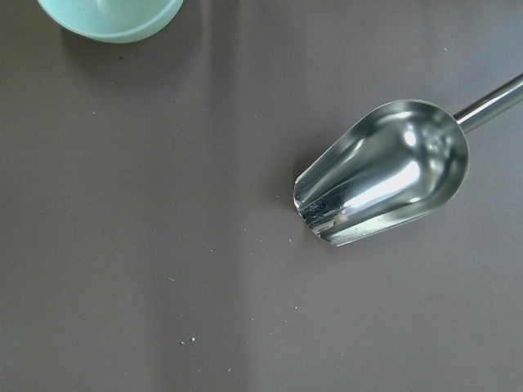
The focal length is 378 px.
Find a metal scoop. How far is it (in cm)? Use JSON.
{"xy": [384, 176], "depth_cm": 32.1}
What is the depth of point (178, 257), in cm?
35.8
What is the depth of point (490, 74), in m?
0.34
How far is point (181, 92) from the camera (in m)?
0.35
